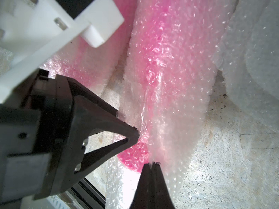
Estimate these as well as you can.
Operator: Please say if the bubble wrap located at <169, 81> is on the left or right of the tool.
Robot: Right.
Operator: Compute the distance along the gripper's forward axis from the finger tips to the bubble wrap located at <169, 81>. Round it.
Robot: Around 0.05 meters.
